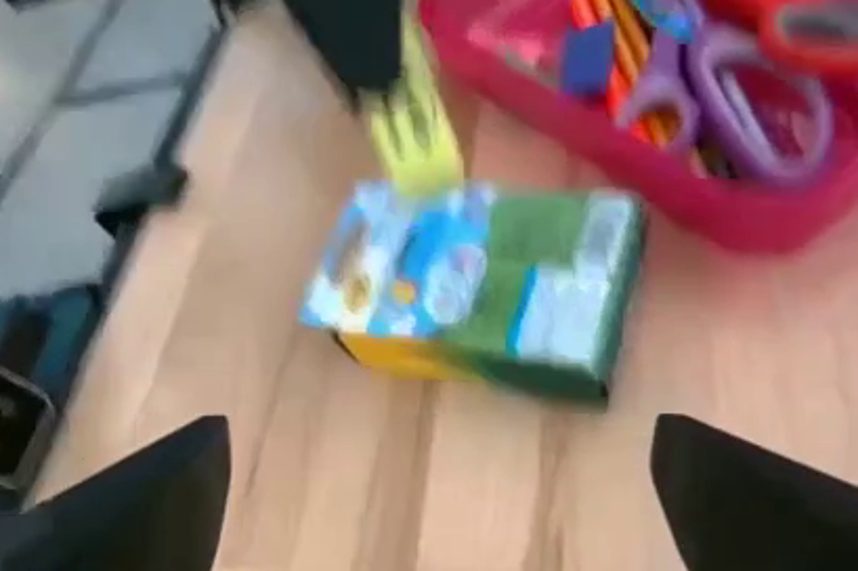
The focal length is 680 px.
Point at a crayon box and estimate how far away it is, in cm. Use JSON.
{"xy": [477, 290], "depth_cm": 24.0}
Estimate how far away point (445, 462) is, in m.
0.241
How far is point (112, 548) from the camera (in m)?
0.069
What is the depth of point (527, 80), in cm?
27.7
